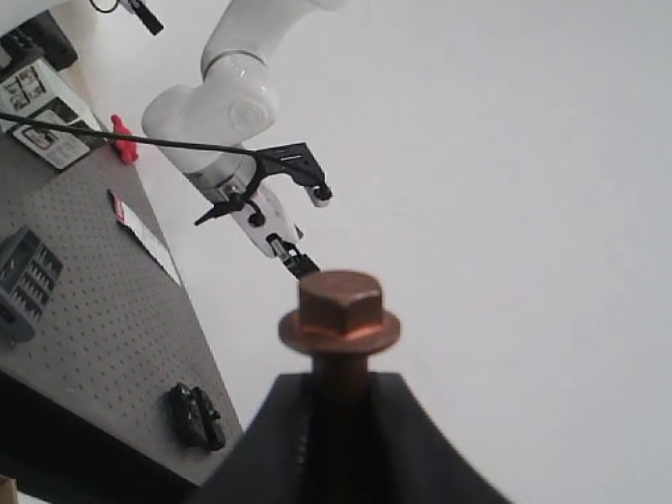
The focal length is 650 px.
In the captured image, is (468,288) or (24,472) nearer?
(24,472)

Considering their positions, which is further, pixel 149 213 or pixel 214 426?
pixel 149 213

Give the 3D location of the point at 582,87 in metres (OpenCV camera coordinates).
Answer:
(0.417, -0.278, 1.108)

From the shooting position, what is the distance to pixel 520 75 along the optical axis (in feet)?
3.843

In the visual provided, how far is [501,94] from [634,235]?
0.357 m

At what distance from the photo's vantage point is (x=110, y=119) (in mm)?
1625

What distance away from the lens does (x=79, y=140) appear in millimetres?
1014

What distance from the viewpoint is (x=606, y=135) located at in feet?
3.458

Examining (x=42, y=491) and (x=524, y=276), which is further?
(x=524, y=276)

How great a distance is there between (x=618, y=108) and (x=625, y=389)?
1.516 feet

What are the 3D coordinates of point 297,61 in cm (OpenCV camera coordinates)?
(-8.4, -41.8, 142.0)

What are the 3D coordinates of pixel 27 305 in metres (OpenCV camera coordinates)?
(-0.293, 0.051, 0.621)

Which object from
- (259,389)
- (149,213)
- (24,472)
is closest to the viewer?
(24,472)

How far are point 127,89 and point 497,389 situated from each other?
4.057 feet

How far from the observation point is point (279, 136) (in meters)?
1.362

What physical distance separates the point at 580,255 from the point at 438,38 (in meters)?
0.547

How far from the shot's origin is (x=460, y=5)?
1.310 metres

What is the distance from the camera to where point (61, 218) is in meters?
0.930

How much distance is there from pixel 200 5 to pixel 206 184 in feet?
3.797

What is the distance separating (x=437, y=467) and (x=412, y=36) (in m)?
1.325

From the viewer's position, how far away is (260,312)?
1.228 meters

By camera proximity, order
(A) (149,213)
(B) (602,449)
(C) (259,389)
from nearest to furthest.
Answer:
1. (B) (602,449)
2. (C) (259,389)
3. (A) (149,213)

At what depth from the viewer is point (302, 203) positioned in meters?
1.260
